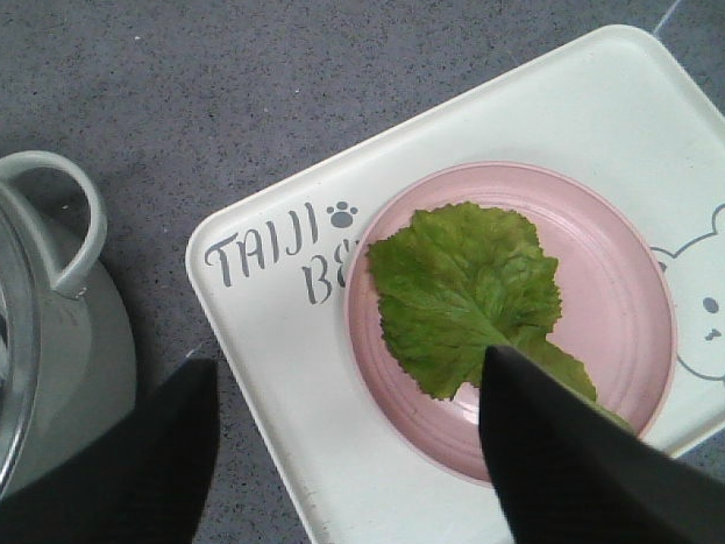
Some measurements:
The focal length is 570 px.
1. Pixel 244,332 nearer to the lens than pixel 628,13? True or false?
true
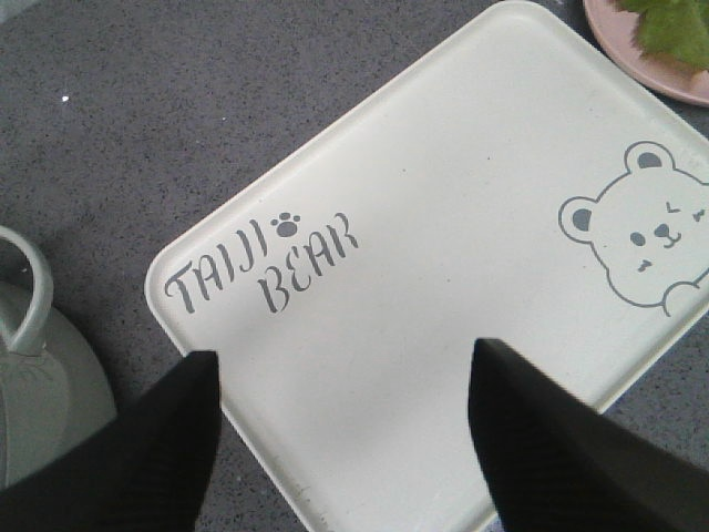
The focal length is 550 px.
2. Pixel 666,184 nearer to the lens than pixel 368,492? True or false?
false
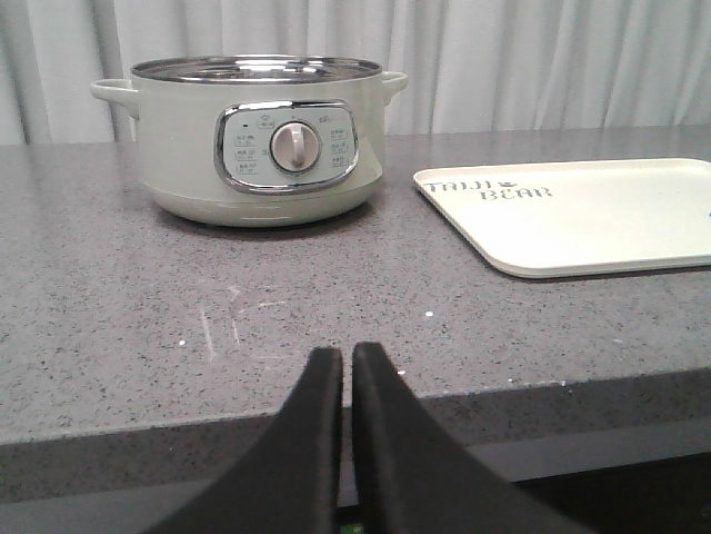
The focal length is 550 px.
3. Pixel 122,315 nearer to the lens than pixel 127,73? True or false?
true
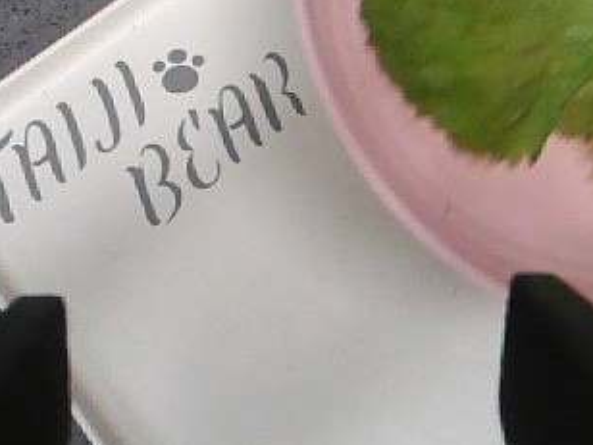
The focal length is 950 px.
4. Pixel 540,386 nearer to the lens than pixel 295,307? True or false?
true
